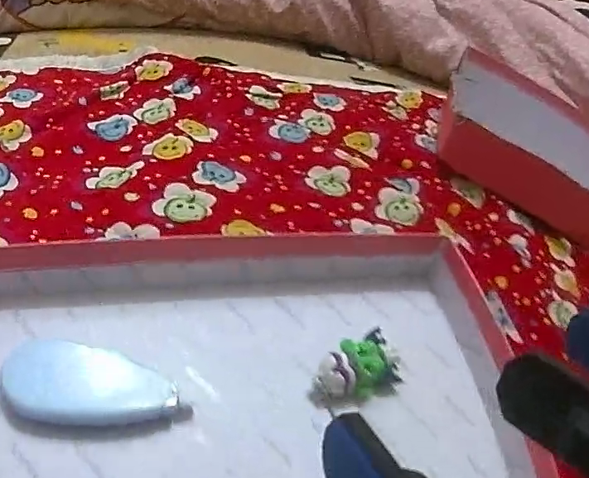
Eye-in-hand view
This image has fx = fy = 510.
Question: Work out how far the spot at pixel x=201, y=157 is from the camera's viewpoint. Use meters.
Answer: 0.362 meters.

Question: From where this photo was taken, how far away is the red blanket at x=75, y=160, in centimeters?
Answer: 33.6 centimeters.

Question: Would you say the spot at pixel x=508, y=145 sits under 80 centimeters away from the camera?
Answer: Yes.

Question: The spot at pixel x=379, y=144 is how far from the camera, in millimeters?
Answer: 466 millimeters.

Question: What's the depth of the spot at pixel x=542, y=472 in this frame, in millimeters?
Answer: 215 millimeters.

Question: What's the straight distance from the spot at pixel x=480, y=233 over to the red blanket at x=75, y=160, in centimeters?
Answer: 31.3 centimeters.

